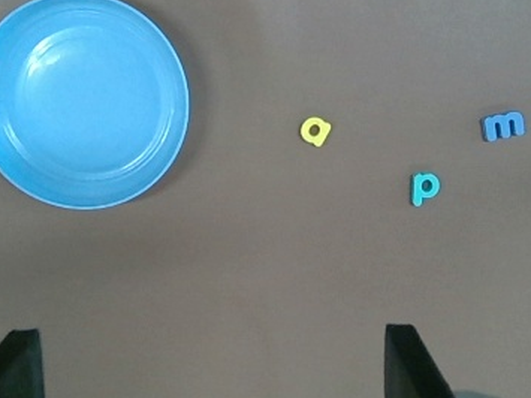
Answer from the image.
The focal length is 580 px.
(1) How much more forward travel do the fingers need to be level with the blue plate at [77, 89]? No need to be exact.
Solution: around 38 centimeters
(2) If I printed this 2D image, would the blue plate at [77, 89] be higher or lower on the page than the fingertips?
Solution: higher
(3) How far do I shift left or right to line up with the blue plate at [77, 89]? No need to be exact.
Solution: left 15 centimeters
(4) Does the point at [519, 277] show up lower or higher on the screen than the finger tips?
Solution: higher
